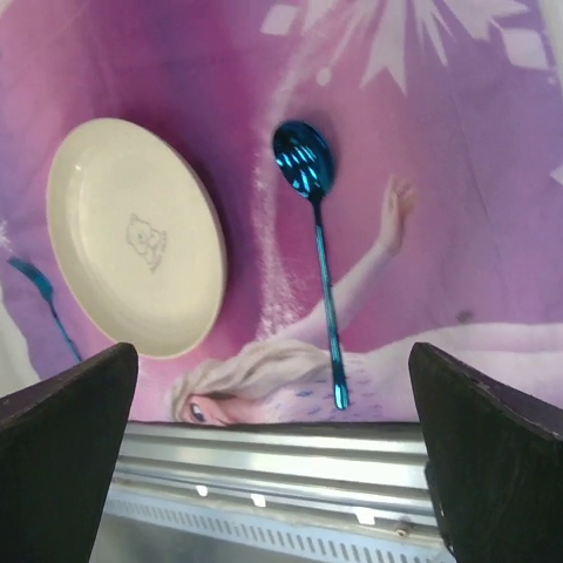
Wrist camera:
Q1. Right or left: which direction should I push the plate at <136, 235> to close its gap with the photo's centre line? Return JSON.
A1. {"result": "right"}

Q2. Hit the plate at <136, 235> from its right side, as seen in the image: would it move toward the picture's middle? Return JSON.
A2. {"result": "no"}

